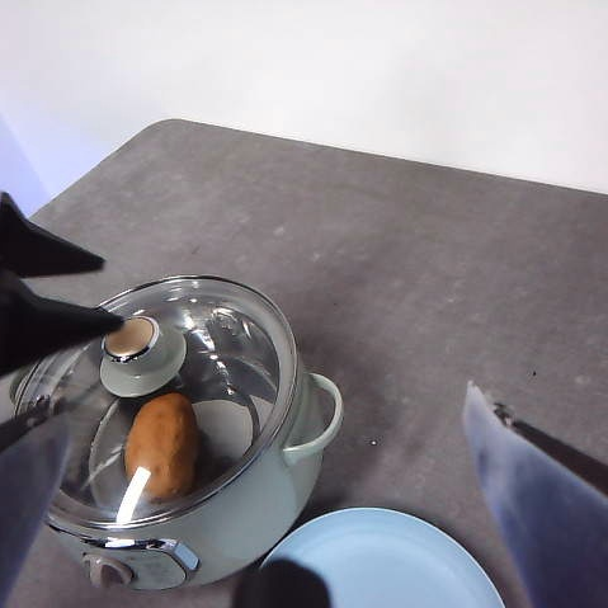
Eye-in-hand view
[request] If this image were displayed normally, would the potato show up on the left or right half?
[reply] Left.
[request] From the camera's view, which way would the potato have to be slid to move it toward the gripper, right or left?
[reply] Right.
